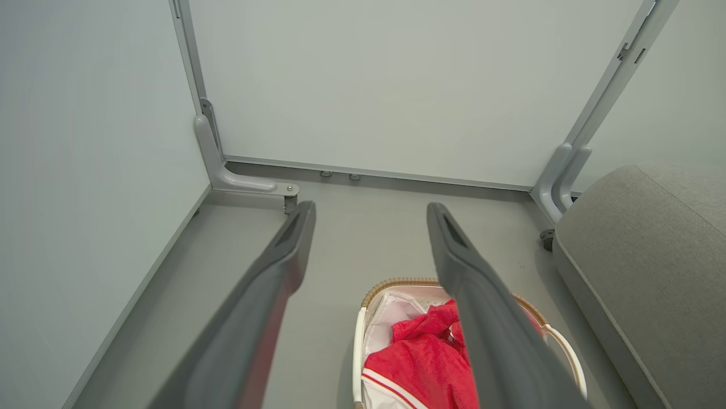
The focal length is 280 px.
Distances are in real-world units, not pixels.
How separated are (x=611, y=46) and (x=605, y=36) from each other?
0.112 ft

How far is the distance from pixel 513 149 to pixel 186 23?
0.848m

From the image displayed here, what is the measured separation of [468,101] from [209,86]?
2.071 ft

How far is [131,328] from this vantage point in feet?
1.559

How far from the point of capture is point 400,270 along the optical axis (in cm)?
64.2

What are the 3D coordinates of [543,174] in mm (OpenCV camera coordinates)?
(536, -57, 819)

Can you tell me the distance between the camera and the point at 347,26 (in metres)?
0.581

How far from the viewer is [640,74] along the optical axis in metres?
0.647

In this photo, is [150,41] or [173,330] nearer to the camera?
[150,41]

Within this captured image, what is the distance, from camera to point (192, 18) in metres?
0.561

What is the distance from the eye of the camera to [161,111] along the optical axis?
0.463 m

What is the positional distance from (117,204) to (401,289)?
1.463ft

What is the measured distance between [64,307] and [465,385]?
495 millimetres

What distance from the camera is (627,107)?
69.8 centimetres

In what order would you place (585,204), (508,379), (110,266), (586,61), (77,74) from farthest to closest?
(586,61)
(585,204)
(110,266)
(77,74)
(508,379)

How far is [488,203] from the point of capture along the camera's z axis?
87.8cm

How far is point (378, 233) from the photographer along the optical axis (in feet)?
2.375

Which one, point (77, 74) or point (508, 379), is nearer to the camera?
point (508, 379)

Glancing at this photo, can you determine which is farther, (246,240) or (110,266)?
(246,240)

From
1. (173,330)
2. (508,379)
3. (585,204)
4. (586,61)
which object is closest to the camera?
(508,379)

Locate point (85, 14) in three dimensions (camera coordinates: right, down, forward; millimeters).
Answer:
(-325, -209, 299)

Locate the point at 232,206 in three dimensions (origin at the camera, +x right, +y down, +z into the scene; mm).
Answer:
(-350, 33, 734)

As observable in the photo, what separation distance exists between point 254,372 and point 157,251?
55.8 centimetres
